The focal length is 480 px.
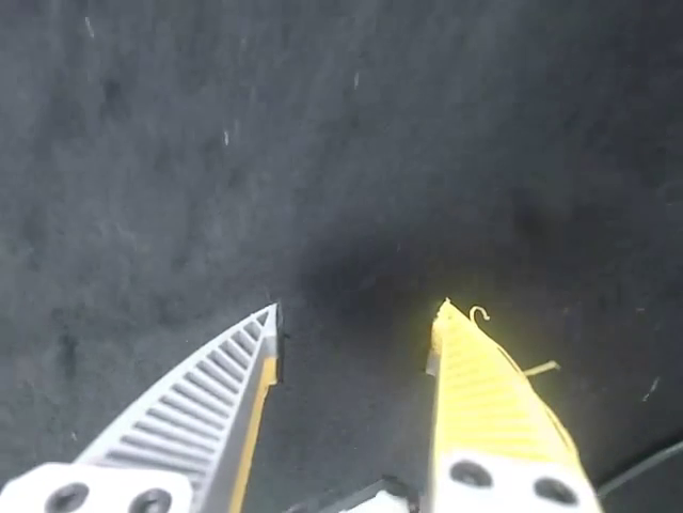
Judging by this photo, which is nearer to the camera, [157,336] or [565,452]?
[565,452]

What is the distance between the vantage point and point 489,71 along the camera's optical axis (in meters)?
0.11

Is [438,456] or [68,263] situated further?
[68,263]

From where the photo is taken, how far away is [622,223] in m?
0.12

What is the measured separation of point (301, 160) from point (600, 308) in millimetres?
90

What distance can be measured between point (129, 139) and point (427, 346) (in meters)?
0.10

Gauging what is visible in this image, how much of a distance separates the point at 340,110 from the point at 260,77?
0.067 feet

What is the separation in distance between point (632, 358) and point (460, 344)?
0.07m

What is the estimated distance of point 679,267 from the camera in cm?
12.8

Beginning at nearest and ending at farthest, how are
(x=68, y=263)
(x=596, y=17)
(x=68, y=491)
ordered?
(x=68, y=491)
(x=596, y=17)
(x=68, y=263)

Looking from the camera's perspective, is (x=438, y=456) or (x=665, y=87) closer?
(x=438, y=456)

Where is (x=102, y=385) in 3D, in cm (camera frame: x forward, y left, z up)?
(14.4, 6.7, -4.0)

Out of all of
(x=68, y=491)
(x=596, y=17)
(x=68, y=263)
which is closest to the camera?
(x=68, y=491)

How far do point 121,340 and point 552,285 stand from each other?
0.12m

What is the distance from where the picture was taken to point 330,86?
4.51 inches

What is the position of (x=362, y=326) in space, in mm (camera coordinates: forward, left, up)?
(136, -9, -22)

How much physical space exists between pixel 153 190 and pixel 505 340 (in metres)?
0.10

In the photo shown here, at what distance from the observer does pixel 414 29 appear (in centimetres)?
11.1

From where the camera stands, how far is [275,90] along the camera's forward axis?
4.54 inches

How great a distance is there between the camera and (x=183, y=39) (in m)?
0.11

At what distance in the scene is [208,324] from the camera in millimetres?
137

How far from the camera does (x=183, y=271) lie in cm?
13.1

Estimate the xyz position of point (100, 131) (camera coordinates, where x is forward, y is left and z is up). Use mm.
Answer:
(120, 56, 29)
